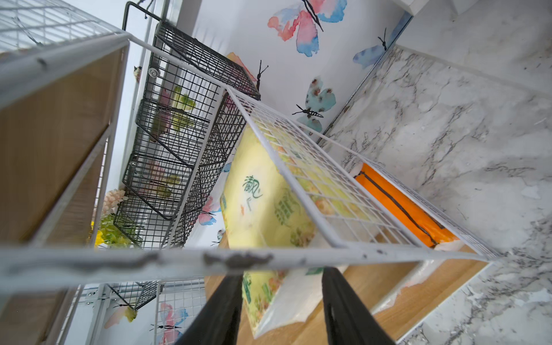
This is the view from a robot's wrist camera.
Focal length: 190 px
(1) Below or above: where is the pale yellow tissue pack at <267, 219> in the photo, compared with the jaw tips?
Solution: Above.
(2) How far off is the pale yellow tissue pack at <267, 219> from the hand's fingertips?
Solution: 1.2in.
